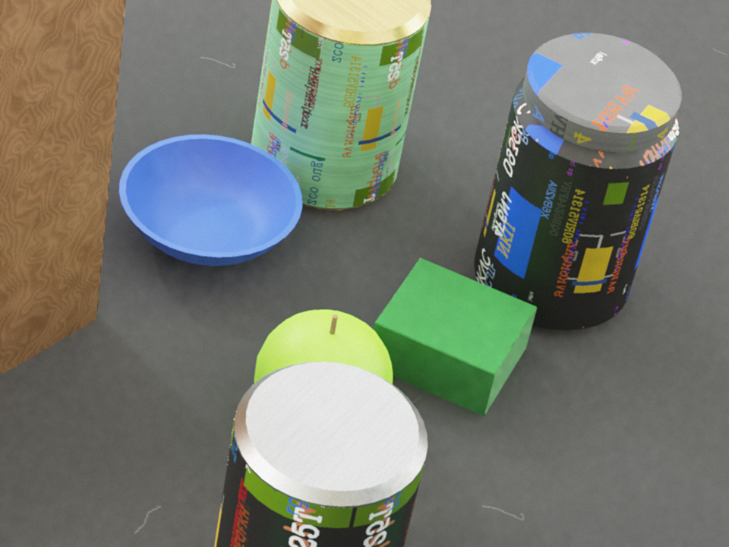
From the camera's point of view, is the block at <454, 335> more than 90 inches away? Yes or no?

No

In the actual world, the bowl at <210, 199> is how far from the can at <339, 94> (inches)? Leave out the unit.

4

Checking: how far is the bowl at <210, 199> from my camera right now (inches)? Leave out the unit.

44

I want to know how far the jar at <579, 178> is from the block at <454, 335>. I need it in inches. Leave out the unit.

4

